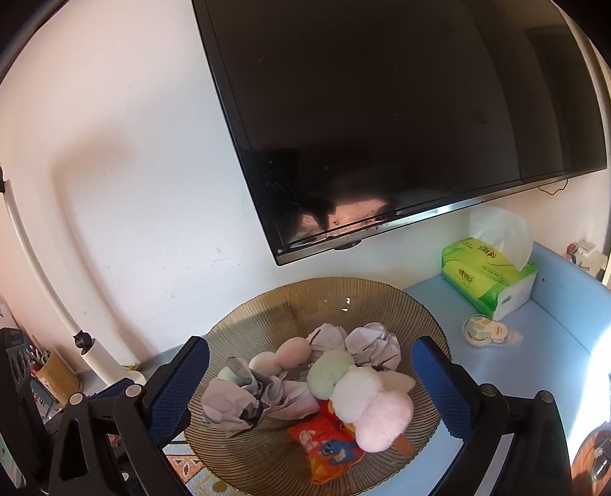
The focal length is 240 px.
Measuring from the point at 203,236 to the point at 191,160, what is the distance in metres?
0.095

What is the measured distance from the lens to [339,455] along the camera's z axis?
138mm

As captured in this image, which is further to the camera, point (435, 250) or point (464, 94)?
point (435, 250)

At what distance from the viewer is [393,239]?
1.043ft

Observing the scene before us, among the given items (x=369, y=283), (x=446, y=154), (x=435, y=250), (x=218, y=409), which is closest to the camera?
(x=218, y=409)

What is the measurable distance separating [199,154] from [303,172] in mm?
147

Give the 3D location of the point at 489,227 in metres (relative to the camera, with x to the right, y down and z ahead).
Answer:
(0.270, -0.036, 0.278)

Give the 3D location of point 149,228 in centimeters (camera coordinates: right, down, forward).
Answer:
(-20.1, -2.9, 26.5)

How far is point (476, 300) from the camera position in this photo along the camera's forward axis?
0.259m

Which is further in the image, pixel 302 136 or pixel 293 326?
pixel 293 326

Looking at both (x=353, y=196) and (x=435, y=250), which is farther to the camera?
(x=435, y=250)

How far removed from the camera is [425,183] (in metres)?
0.188

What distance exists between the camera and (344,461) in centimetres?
13.2

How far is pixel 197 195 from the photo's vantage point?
261mm

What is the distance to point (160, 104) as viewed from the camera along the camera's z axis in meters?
0.210

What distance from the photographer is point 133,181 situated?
0.238 metres

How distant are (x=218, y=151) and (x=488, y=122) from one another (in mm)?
296

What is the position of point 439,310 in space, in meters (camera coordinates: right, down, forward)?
(0.186, 0.085, 0.290)

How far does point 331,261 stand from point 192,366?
25.1cm

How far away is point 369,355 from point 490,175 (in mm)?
230

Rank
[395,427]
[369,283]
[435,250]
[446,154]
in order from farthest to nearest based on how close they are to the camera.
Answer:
[435,250] → [369,283] → [446,154] → [395,427]

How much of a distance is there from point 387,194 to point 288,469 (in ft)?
0.844

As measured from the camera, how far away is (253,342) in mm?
288
